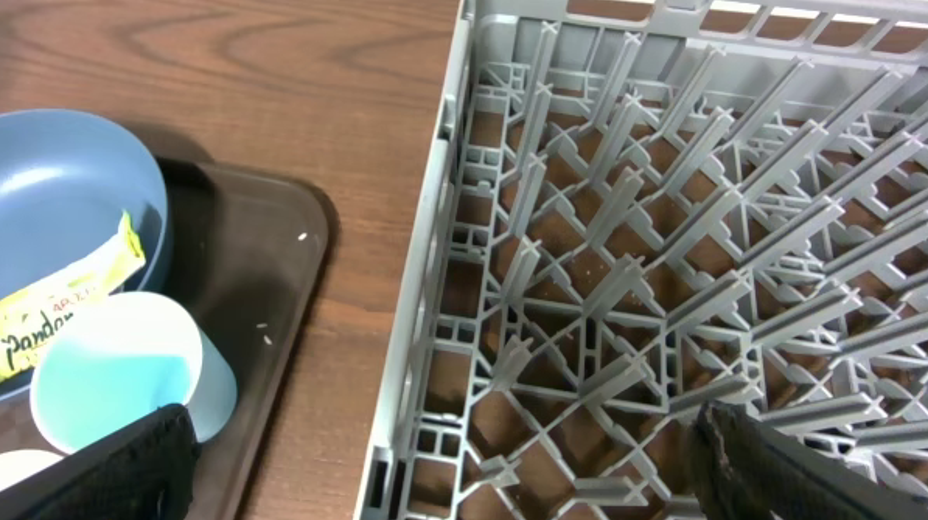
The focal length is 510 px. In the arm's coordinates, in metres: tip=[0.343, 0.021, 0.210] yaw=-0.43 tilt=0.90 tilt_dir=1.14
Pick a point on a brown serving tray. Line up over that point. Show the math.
Brown serving tray: at (249, 219)
Going straight down, the gripper lands at: (435, 494)
Gap right in the picture ≈ -0.136 m
Gap up in the picture ≈ 0.179 m
Picture right, in the arm's axes = (cos(yaw), sin(yaw)) = (cos(-0.43), sin(-0.43)) = (0.909, -0.417)
Picture up, in the arm's axes = (-sin(yaw), cos(yaw)) = (0.417, 0.909)
Move = gap right × picture right + gap up × picture up = -0.136 × (0.909, -0.417) + 0.179 × (0.417, 0.909) = (-0.049, 0.219) m
Goal = tip + move = (0.343, 0.021) + (-0.049, 0.219) = (0.294, 0.240) m
Distance to move = √((-0.049)² + 0.219²) = 0.224 m
Lined up before moving (within 0.02 m)? 0.224 ≥ 0.02, so no
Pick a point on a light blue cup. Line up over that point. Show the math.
Light blue cup: at (132, 362)
Going straight down, the gripper lands at: (435, 494)
Gap right in the picture ≈ -0.163 m
Gap up in the picture ≈ 0.061 m
Picture right, in the arm's axes = (cos(yaw), sin(yaw)) = (cos(-0.43), sin(-0.43)) = (0.909, -0.417)
Picture up, in the arm's axes = (-sin(yaw), cos(yaw)) = (0.417, 0.909)
Move = gap right × picture right + gap up × picture up = -0.163 × (0.909, -0.417) + 0.061 × (0.417, 0.909) = (-0.123, 0.123) m
Goal = tip + move = (0.343, 0.021) + (-0.123, 0.123) = (0.220, 0.144) m
Distance to move = √((-0.123)² + 0.123²) = 0.174 m
Lined up before moving (within 0.02 m)? 0.174 ≥ 0.02, so no
